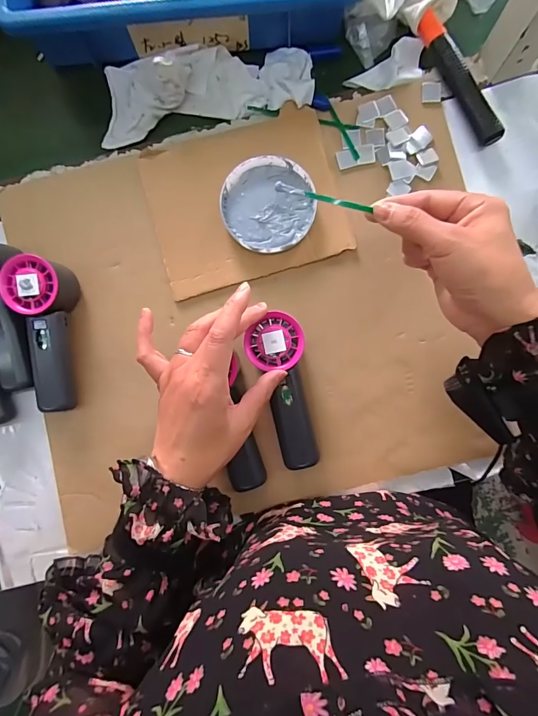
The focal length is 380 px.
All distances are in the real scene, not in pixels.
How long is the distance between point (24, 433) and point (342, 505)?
13.73 inches

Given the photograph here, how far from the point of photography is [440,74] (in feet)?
1.394

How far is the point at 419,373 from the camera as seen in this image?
40.8 centimetres

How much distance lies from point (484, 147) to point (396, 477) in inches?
14.64

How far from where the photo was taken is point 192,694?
7.07 inches

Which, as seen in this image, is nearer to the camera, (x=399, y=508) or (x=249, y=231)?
(x=399, y=508)

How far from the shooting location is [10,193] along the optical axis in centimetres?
43.6

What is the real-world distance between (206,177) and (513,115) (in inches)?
13.62

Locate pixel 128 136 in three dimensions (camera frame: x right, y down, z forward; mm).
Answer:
(-160, -253, 437)

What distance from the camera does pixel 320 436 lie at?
0.405 m

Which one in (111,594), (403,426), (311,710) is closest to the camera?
(311,710)

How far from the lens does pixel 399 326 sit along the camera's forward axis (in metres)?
0.409

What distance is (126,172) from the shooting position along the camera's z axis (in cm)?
42.8

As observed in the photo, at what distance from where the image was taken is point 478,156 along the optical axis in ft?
1.389

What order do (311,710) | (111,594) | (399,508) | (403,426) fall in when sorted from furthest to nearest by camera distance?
(403,426), (399,508), (111,594), (311,710)

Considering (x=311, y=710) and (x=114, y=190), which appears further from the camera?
(x=114, y=190)

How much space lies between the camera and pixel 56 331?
391mm

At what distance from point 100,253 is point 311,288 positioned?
0.239 m

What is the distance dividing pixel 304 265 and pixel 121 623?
14.22 inches

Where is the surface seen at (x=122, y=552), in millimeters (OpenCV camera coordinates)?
(-119, 158, 311)

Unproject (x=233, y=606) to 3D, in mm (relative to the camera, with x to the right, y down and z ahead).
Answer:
(-20, 138, 212)

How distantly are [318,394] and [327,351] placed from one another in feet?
0.151
